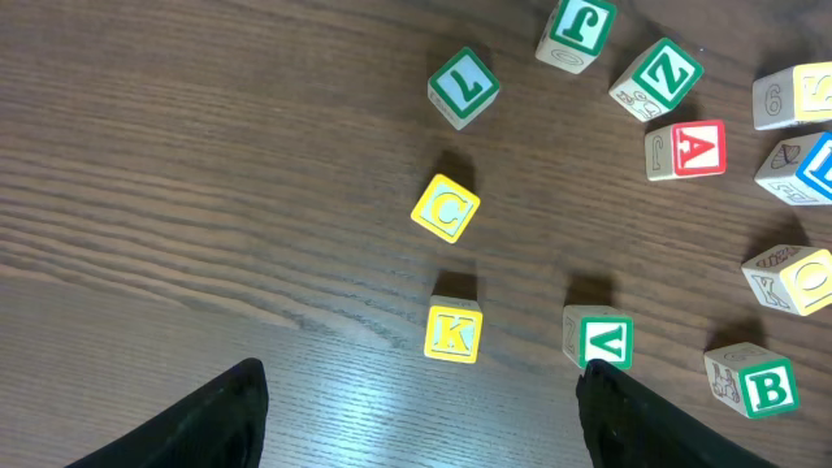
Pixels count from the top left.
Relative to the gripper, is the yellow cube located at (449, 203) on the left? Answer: no
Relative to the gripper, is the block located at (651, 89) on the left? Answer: no
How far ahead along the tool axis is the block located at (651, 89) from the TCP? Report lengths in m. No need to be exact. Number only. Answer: 0.17
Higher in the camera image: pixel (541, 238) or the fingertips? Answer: pixel (541, 238)
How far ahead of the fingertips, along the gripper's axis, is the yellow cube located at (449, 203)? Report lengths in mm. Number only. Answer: 148
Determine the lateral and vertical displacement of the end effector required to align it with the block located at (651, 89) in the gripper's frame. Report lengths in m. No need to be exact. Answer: right by 0.13, up by 0.04
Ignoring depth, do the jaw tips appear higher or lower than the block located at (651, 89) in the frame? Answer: lower
